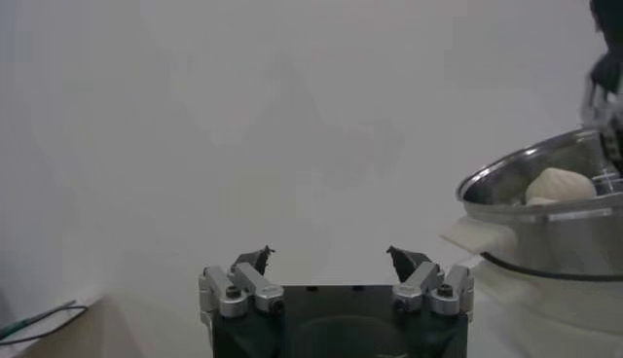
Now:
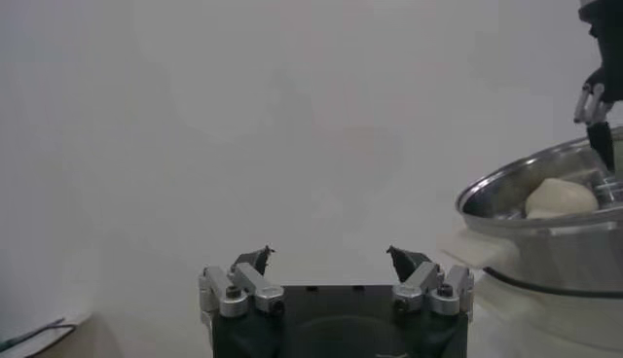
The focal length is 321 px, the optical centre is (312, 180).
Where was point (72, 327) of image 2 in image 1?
[84, 308]
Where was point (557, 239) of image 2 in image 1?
[555, 225]
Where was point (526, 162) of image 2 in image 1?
[527, 153]
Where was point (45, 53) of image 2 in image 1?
[52, 40]
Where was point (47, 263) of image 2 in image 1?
[57, 247]
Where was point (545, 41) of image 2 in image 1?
[551, 31]
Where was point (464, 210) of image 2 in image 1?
[465, 198]
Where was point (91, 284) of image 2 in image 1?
[100, 268]
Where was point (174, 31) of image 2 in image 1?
[180, 19]
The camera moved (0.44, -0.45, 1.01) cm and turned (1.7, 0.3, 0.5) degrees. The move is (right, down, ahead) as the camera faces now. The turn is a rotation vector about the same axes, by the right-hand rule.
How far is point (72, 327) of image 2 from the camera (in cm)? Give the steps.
Same point in image 1: (84, 308)
Lens distortion: small
Corrected for the turn = (84, 308) rotated by (-1.7, -0.3, -0.5) degrees = (80, 322)
Shift in x = 80 - 72 = 8 px, too small to triangulate
Depth by eye: about 55.4 cm
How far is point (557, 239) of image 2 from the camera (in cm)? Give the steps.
Same point in image 1: (555, 225)
Lens distortion: small
Corrected for the turn = (555, 225) rotated by (-1.7, -0.3, -0.5) degrees = (554, 232)
Shift in y = 232 - 239 = -7 px, too small to triangulate
Depth by eye: about 27.4 cm
